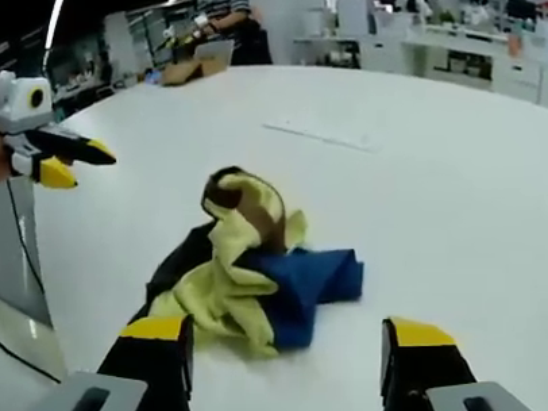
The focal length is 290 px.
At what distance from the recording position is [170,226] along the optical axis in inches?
15.97

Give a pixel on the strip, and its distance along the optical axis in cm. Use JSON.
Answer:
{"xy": [319, 133], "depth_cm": 57.8}

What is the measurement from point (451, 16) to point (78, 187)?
5.662 m

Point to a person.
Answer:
(220, 7)

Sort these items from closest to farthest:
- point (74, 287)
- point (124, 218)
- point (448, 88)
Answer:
point (74, 287), point (124, 218), point (448, 88)

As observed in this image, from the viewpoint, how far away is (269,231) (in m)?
0.226

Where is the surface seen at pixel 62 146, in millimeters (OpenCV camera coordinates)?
(-274, -69, 290)

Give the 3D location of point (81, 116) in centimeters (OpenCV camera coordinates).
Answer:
(-109.8, -47.6, 129.6)

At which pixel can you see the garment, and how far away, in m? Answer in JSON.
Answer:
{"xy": [247, 276], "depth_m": 0.210}

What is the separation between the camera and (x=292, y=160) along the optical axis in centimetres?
50.5

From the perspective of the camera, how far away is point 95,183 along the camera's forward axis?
571 mm

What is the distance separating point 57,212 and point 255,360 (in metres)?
0.536

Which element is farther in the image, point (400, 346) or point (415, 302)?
point (415, 302)

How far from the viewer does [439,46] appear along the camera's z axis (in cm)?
164.8

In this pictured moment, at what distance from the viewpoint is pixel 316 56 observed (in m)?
2.734

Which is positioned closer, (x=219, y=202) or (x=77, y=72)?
(x=219, y=202)

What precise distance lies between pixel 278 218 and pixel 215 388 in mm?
164

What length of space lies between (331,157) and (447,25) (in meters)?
5.112

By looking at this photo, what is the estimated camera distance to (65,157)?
0.977 feet

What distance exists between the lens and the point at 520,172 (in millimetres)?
363
